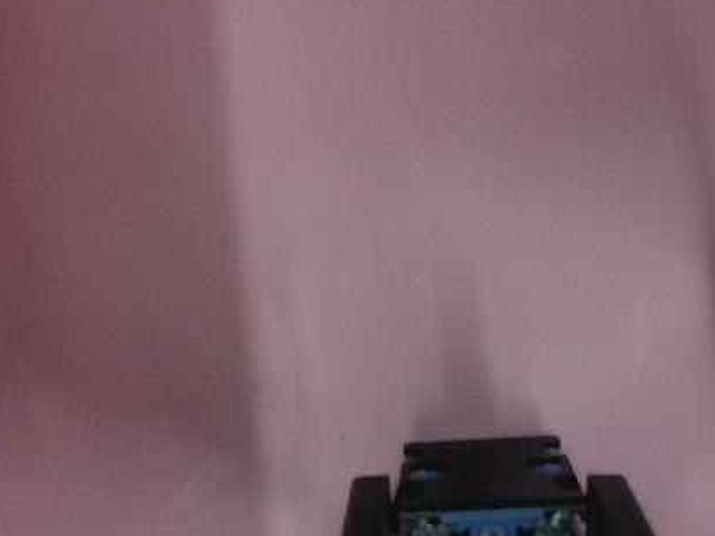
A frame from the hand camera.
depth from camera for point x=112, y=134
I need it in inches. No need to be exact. It's about 6 inches away.
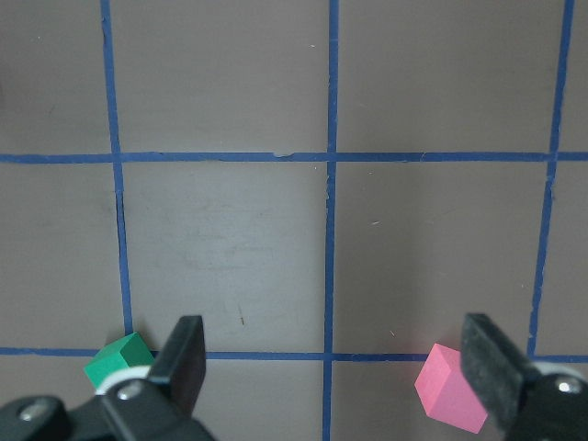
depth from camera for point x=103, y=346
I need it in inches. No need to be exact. It's about 20 inches away.
